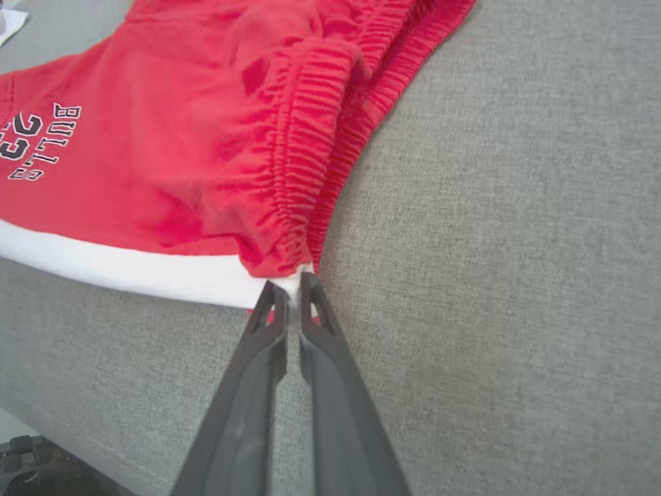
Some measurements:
> What's the distance from my viewpoint to pixel (381, 17)?
Options: 15.0 centimetres | 4.1 centimetres | 9.8 centimetres | 6.4 centimetres
15.0 centimetres
> Which one is closer up, pixel (205, 108) or pixel (104, 277)?
Options: pixel (205, 108) | pixel (104, 277)
pixel (104, 277)
> Estimate the camera's range to pixel (649, 175).
Options: 11.8 centimetres | 22.5 centimetres | 42.9 centimetres | 6.2 centimetres
11.8 centimetres
> In terms of depth, which comes first from the camera: pixel (288, 270) or pixel (169, 350)?
Options: pixel (288, 270) | pixel (169, 350)
pixel (288, 270)
> Distance of pixel (288, 270) relative to pixel (169, 350)?
Options: 7.4 centimetres | 4.5 centimetres | 12.2 centimetres
7.4 centimetres
